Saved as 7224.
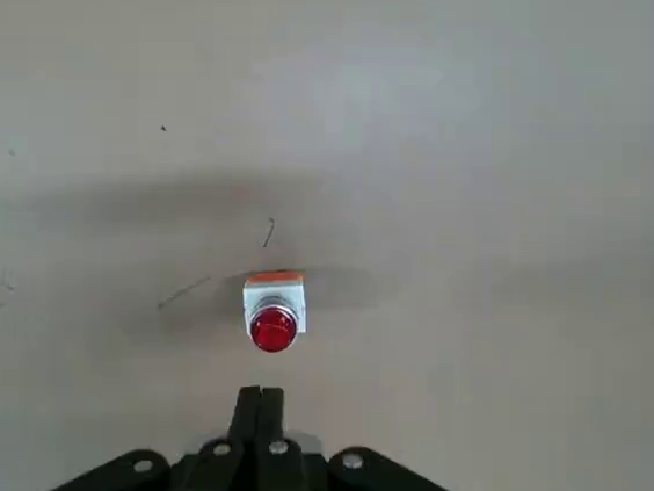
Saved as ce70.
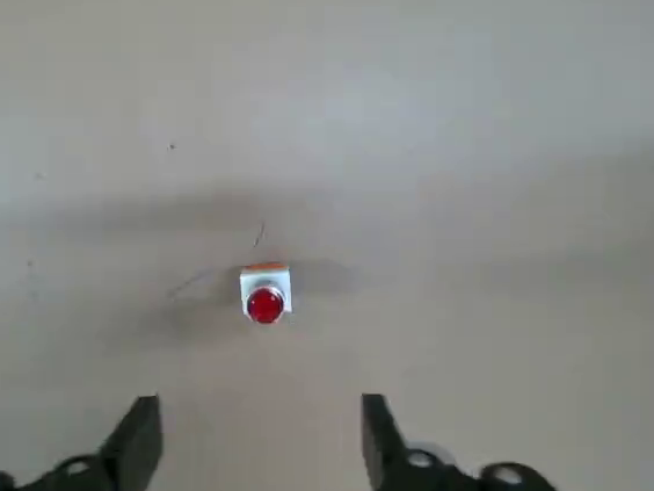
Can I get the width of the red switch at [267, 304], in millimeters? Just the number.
24
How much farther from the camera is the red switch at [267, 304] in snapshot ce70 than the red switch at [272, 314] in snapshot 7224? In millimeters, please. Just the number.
58
